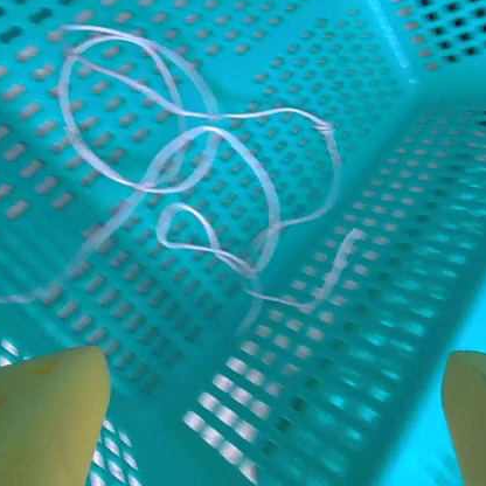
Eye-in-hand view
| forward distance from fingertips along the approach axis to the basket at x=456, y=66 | 25.1 centimetres |
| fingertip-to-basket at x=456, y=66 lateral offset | right by 12.1 centimetres |
